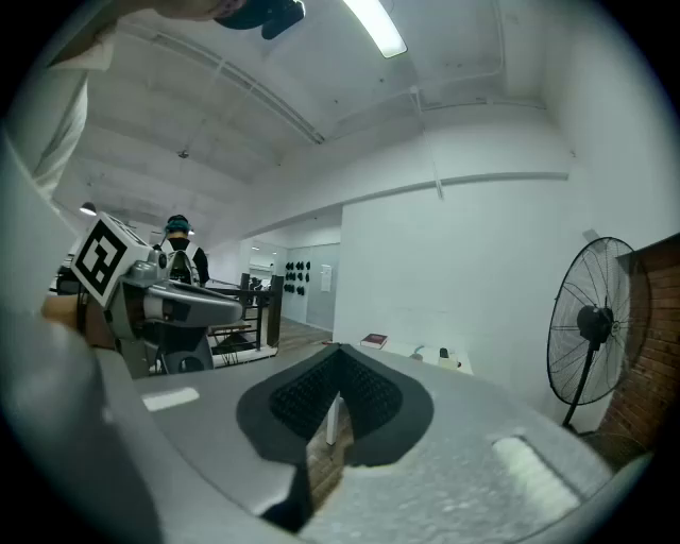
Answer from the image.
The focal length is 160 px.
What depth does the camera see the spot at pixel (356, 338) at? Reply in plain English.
In camera coordinates, the spot at pixel (356, 338) has a depth of 1395 millimetres.
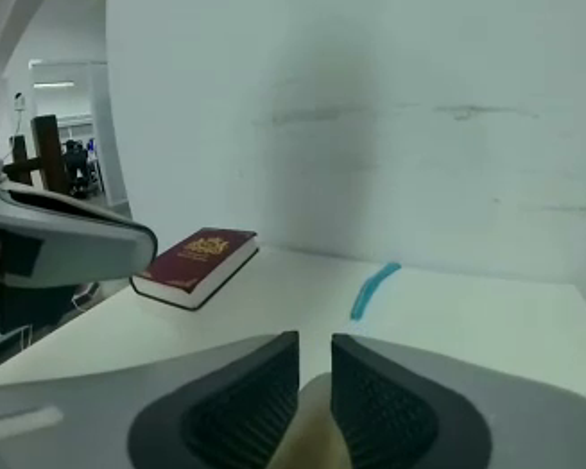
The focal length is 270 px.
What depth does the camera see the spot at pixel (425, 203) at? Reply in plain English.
In camera coordinates, the spot at pixel (425, 203) has a depth of 410 millimetres.
